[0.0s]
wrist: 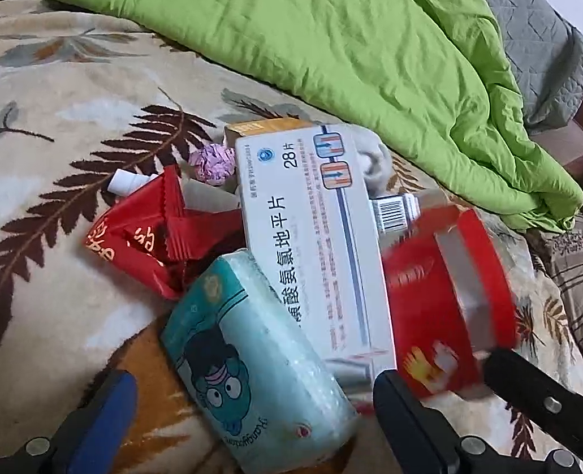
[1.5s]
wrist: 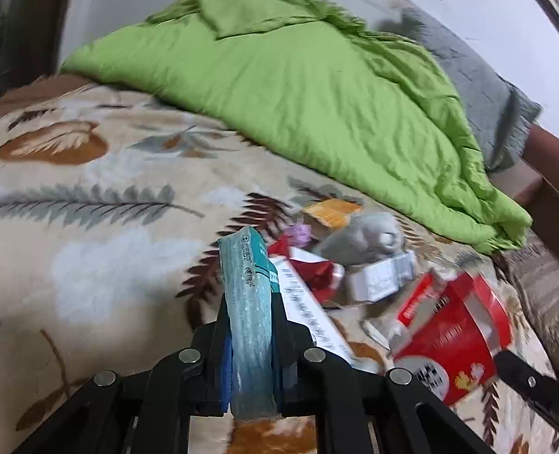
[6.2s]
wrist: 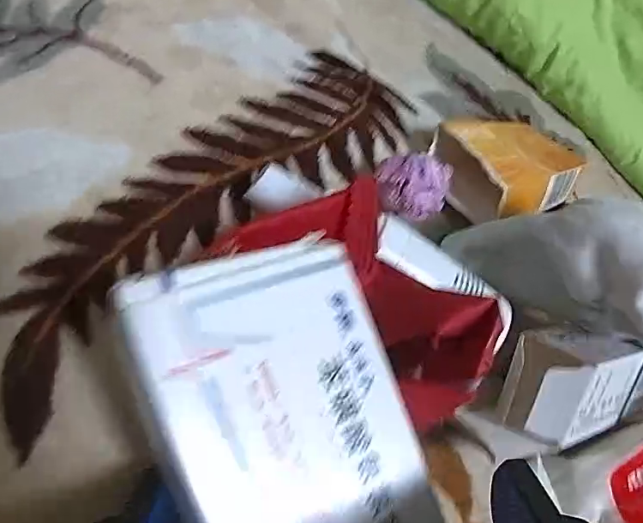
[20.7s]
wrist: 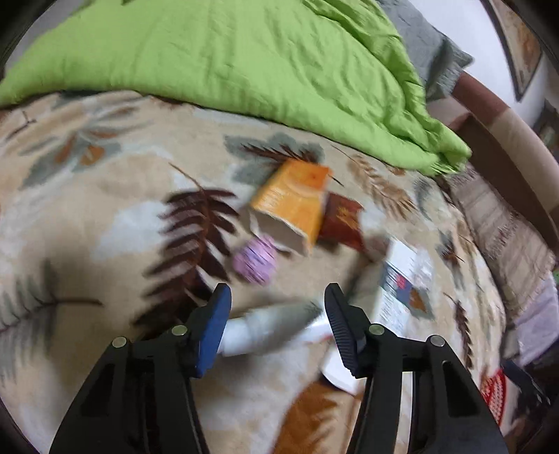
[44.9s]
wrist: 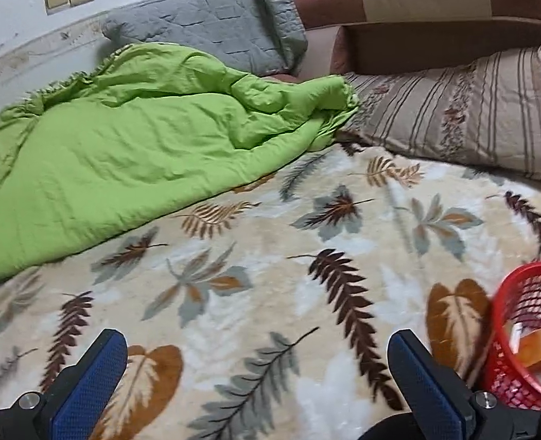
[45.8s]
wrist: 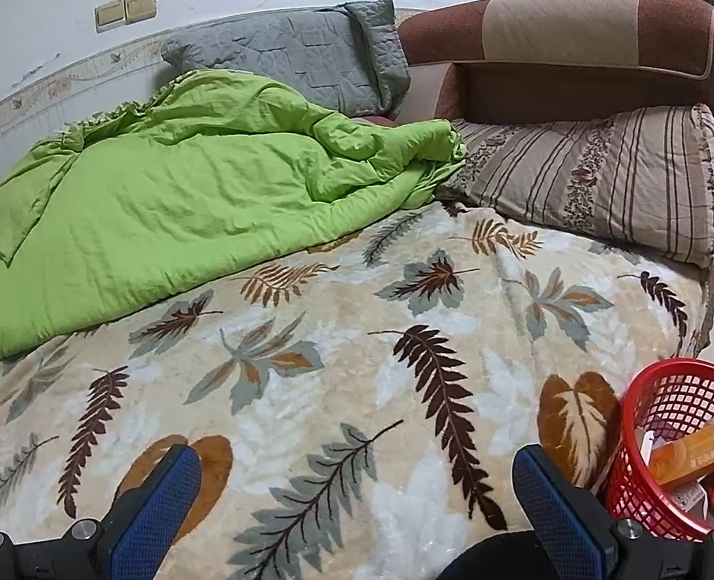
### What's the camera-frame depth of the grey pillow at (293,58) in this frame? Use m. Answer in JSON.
{"estimate_m": 0.863}

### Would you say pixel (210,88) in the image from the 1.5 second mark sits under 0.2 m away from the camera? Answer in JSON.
{"estimate": false}

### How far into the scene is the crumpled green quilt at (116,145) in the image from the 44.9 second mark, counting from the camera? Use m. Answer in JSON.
{"estimate_m": 0.665}

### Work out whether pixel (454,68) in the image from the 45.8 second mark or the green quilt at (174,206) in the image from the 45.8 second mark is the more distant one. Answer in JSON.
{"estimate": "pixel (454,68) in the image from the 45.8 second mark"}

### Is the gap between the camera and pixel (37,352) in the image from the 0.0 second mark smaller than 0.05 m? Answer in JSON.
{"estimate": false}

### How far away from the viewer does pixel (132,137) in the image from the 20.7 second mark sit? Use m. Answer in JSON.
{"estimate_m": 0.171}

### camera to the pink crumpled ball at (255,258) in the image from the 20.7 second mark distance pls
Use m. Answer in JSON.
{"estimate_m": 0.137}

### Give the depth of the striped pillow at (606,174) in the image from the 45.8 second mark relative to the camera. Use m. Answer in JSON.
{"estimate_m": 0.574}

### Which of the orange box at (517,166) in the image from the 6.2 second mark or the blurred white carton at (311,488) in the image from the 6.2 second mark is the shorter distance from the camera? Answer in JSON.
{"estimate": "blurred white carton"}

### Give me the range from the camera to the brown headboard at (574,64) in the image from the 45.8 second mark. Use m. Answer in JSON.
{"estimate_m": 0.645}

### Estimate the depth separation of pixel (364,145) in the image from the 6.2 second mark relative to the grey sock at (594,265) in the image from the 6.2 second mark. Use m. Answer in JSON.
{"estimate_m": 0.069}

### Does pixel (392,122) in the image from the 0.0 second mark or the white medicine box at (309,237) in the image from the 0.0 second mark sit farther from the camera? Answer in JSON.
{"estimate": "pixel (392,122) in the image from the 0.0 second mark"}

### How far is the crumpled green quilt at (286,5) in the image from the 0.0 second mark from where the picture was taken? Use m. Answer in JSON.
{"estimate_m": 0.413}

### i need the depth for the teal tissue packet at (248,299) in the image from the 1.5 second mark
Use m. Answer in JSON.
{"estimate_m": 0.093}

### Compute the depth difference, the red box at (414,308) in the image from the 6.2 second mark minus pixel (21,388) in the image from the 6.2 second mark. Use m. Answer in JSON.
{"estimate_m": 0.039}

